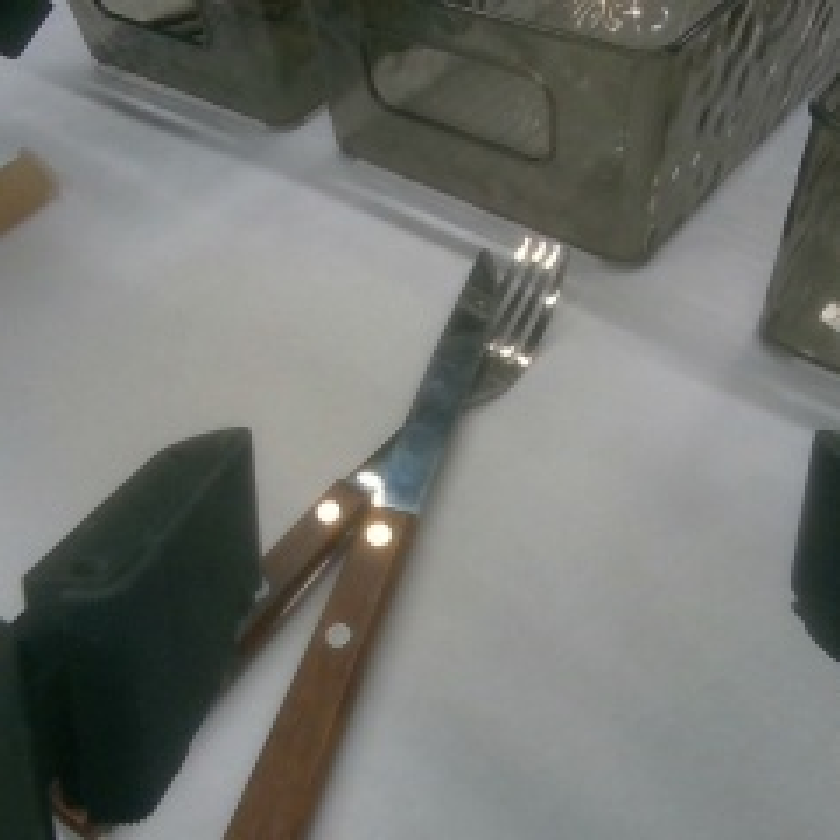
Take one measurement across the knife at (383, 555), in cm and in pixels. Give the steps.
Actual size ≈ 1.4 cm
Endpoints: (352, 543), (404, 563)
Apparent size = √((404 - 352)² + (563 - 543)²) = 56 px
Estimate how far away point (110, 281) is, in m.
0.285
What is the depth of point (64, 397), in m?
0.248
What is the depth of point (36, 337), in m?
0.268
